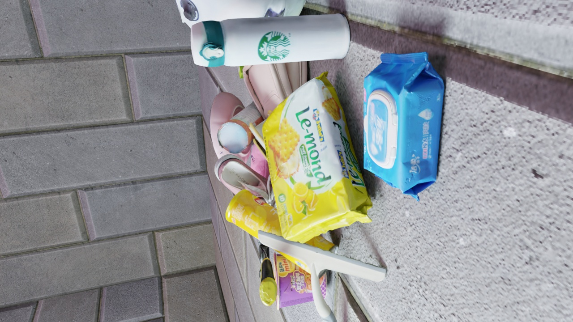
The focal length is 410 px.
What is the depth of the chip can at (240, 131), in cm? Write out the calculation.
Edges: (219, 145), (260, 113)
Real size across the line of sight ≈ 11.6 cm
Apparent size = √((260 - 219)² + (145 - 113)²) = 52 px
Distance from the camera = focal length · real size / apparent size = 410 · 11.6 / 52 = 91.5 cm
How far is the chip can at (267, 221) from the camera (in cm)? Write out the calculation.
Edges: (237, 192), (330, 250)
Real size across the line of sight ≈ 20.5 cm
Apparent size = √((330 - 237)² + (250 - 192)²) = 110 px
Distance from the camera = focal length · real size / apparent size = 410 · 20.5 / 110 = 76.4 cm
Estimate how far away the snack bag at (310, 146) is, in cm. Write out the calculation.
Edges: (300, 86), (344, 226)
Real size across the line of sight ≈ 23.4 cm
Apparent size = √((344 - 300)² + (226 - 86)²) = 147 px
Distance from the camera = focal length · real size / apparent size = 410 · 23.4 / 147 = 65.3 cm
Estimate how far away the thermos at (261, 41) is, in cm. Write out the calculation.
Edges: (191, 45), (350, 37)
Real size across the line of sight ≈ 22.8 cm
Apparent size = √((350 - 191)² + (45 - 37)²) = 159 px
Distance from the camera = focal length · real size / apparent size = 410 · 22.8 / 159 = 58.8 cm
